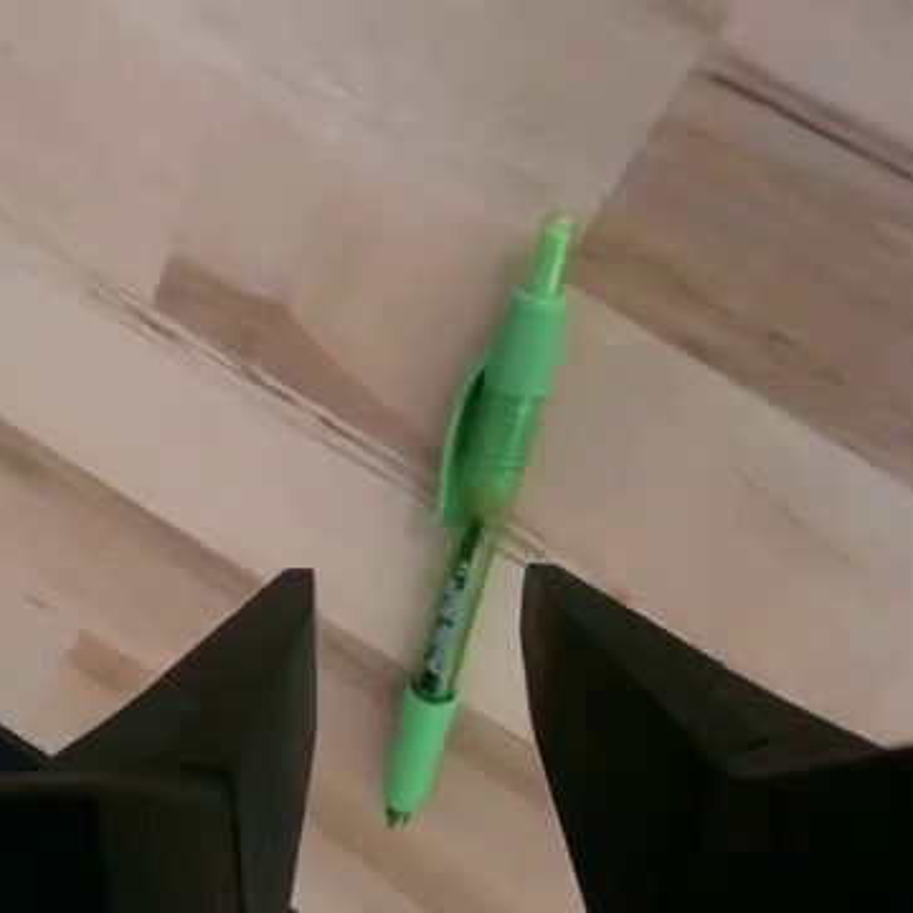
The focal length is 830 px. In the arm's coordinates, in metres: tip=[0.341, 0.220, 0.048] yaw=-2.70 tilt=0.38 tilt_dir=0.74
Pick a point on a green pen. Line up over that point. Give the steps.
Green pen: pixel (475, 571)
Going straight down, the gripper lands at: (489, 457)
Error right in the image ~ 0.000 m
Error up in the image ~ -0.026 m
Image right, in the arm's axes = (cos(yaw), sin(yaw)) = (cos(-2.70), sin(-2.70)) = (-0.904, -0.427)
Image up, in the arm's axes = (-sin(yaw), cos(yaw)) = (0.427, -0.904)
Move = error right * image right + error up * image up = 0.000 * (-0.904, -0.427) + (-0.026) * (0.427, -0.904) = (-0.011, 0.024) m
Target = tip + move = (0.341, 0.220) + (-0.011, 0.024) = (0.330, 0.244) m
Length of the move = sqrt((-0.011)**2 + 0.024**2) = 0.026 m
Lined up to begin with (within 0.02 m)? 0.026 >= 0.02, so no
